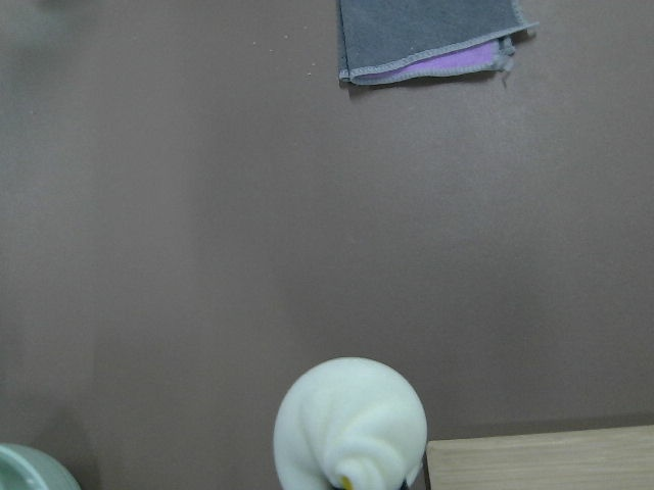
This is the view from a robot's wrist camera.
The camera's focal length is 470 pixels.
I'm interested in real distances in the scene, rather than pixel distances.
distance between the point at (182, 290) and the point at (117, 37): 235 mm
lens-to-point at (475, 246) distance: 313 mm
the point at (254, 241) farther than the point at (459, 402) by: 49 mm
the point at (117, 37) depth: 410 mm
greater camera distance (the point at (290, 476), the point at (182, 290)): the point at (182, 290)
